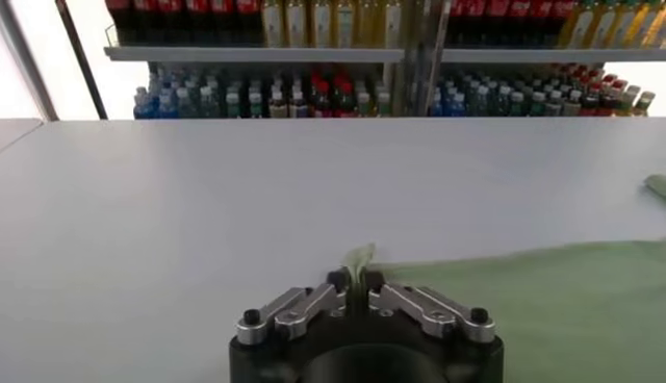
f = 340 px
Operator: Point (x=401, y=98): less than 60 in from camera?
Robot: Yep.
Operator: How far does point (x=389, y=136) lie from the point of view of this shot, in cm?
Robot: 40.3 cm.
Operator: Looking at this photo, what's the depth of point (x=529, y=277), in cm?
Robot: Estimated at 23.4 cm.
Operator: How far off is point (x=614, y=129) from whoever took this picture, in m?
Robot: About 0.440 m.
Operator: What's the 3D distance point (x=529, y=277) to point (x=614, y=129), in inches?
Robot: Roughly 13.4 in.
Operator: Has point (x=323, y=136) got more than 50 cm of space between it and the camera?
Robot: Nope.
